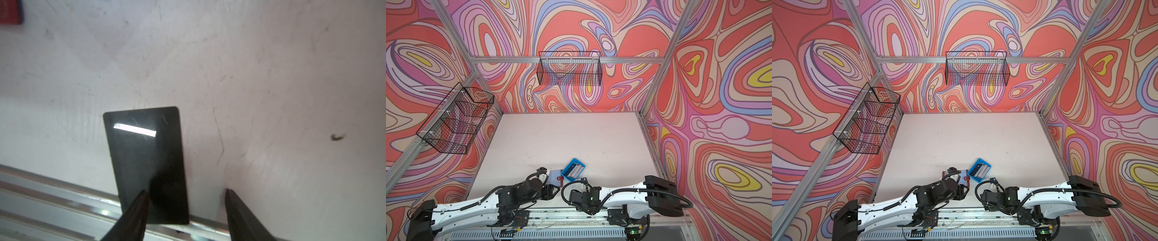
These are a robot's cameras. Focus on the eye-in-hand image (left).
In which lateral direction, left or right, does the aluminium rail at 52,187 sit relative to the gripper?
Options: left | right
left
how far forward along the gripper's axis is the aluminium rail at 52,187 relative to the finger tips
1.5 centimeters
